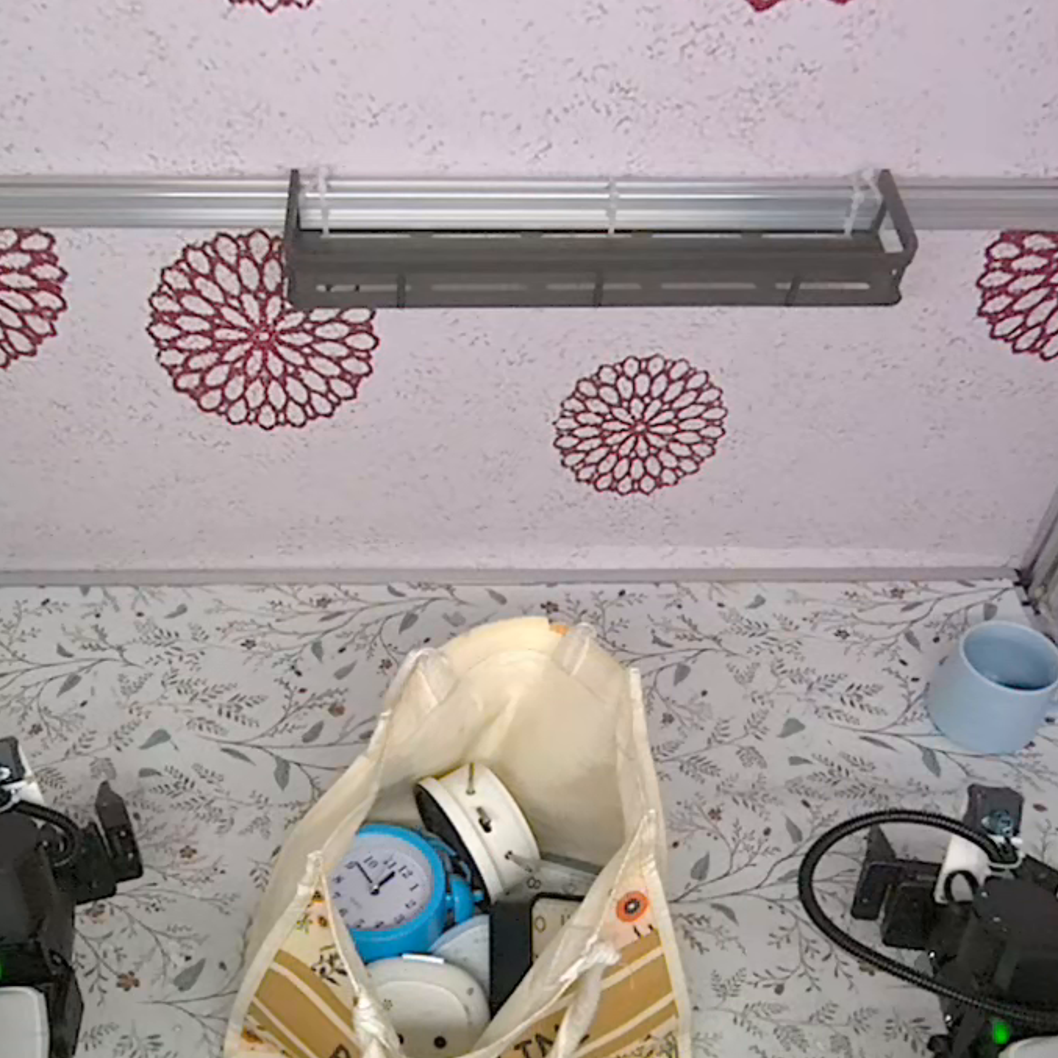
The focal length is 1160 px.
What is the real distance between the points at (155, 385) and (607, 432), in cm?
43.8
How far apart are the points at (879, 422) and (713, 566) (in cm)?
22.8
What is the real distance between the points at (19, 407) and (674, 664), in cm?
68.5
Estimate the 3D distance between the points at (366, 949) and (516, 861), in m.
0.131
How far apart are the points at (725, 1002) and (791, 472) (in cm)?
54.8
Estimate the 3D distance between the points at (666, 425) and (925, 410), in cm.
24.9
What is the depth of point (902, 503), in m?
1.213
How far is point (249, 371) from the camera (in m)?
1.089
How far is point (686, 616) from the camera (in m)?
1.212
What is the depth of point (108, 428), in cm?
113.1
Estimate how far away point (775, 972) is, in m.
0.954
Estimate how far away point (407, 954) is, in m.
0.824
